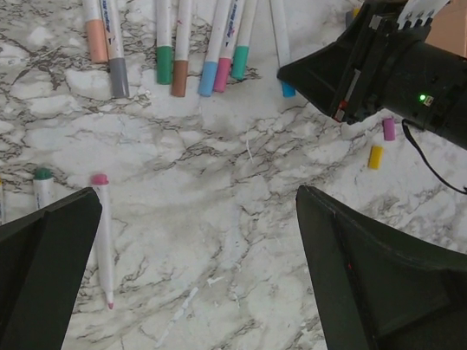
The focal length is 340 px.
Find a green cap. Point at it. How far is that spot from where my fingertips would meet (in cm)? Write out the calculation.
Where the fingertips would meet: pixel (197, 194), depth: about 14.9 cm
Green cap: pixel (163, 51), depth: about 28.1 cm
Ahead = object depth - fingertip depth = 28.1 - 14.9 = 13.2 cm
Right of the fingertips: about -3.5 cm
Down from the fingertips: about -10.2 cm
Straight-line distance = sqrt(ahead^2 + right^2 + down^2) = sqrt(13.2^2 + (-3.5)^2 + (-10.2)^2) = 17.0 cm
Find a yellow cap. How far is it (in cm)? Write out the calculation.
Pixel: (377, 151)
Edges: (373, 169), (378, 145)
Size in pixels = sqrt((378 - 373)^2 + (169 - 145)^2) = 25 px
Real size: about 3.2 cm
Depth = focal length * real size / size in pixels = 340 * 3.2 / 25 = 43.5 cm
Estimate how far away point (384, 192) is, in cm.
47.5
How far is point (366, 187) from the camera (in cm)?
45.3
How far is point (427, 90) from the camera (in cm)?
23.9
